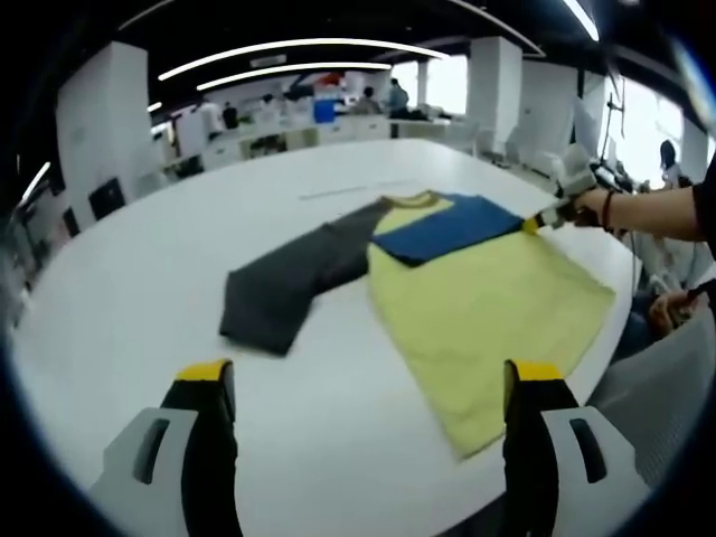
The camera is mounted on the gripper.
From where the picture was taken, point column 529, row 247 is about 34.5 cm away.
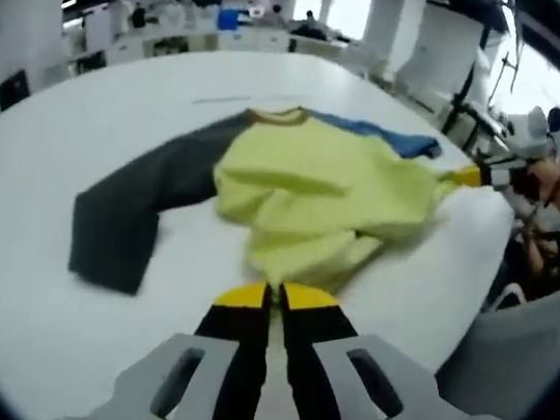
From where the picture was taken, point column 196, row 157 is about 28.2 cm away.
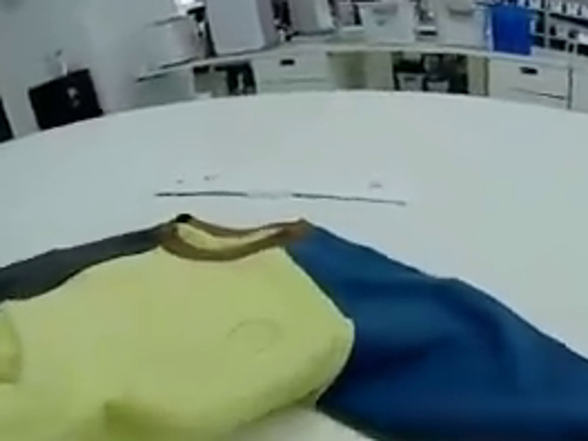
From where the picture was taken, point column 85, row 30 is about 253.1 cm away.
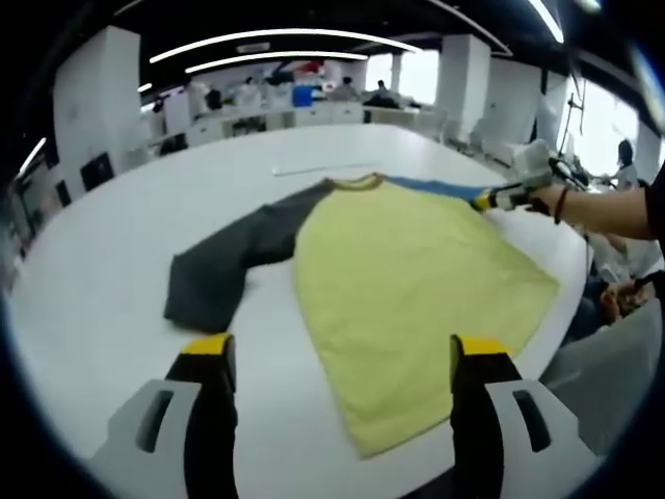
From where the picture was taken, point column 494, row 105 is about 282.5 cm away.
